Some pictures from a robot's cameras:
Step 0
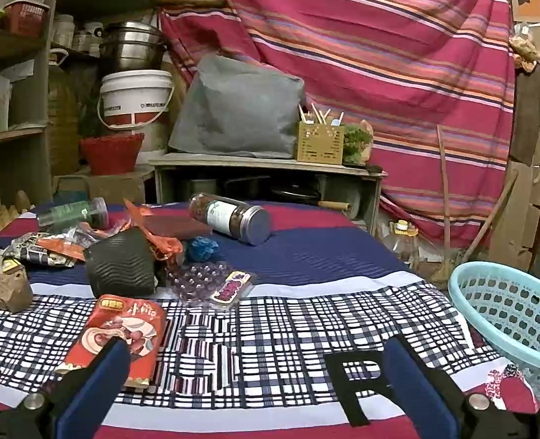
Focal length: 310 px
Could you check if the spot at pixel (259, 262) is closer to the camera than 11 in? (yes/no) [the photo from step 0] no
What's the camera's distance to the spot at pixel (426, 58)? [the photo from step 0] about 48.2 in
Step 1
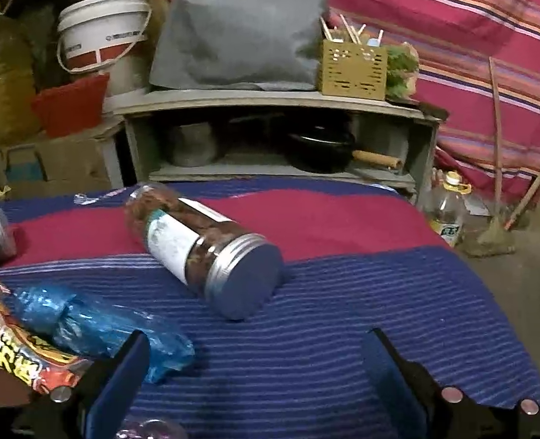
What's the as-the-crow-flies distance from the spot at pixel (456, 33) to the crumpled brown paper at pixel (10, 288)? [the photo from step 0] about 74.2 in
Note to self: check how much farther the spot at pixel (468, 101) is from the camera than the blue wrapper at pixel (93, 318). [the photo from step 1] about 32.6 in
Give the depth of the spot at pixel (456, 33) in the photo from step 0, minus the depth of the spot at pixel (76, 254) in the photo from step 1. 35.9 in
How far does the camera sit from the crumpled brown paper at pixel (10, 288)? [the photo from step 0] about 9.0 in
